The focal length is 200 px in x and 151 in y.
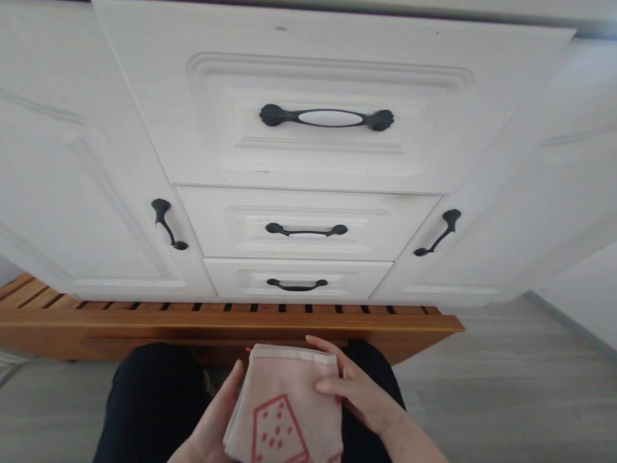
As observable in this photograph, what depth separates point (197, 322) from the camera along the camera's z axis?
1.877 feet

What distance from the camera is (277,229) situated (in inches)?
13.04

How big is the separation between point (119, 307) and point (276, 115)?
785 millimetres

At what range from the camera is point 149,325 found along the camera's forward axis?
0.572 metres

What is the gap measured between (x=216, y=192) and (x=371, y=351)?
28.40 inches

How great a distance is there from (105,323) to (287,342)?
0.567 m

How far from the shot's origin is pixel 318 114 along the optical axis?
7.18 inches

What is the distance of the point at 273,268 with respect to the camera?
1.419 feet

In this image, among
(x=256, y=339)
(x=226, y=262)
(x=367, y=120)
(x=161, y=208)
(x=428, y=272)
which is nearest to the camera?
(x=367, y=120)

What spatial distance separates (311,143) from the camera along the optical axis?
22.3cm

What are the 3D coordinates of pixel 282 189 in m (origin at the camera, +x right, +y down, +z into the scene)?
(-0.037, -0.078, 0.273)

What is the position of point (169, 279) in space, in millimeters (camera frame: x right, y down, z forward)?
(-330, 151, 452)

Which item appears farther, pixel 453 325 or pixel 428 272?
pixel 453 325

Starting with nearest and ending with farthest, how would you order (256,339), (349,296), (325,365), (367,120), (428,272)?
1. (367,120)
2. (325,365)
3. (428,272)
4. (349,296)
5. (256,339)

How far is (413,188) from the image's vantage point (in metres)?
0.296

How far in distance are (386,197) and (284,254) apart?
229mm

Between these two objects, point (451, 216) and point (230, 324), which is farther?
point (230, 324)

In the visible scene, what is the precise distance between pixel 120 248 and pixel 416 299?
2.487 ft

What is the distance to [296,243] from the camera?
379 millimetres

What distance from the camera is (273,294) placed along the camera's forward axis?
0.521 m

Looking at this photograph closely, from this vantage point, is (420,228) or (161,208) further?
(420,228)

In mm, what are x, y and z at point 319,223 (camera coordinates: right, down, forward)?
(17, -19, 341)

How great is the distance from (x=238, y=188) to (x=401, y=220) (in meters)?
0.274
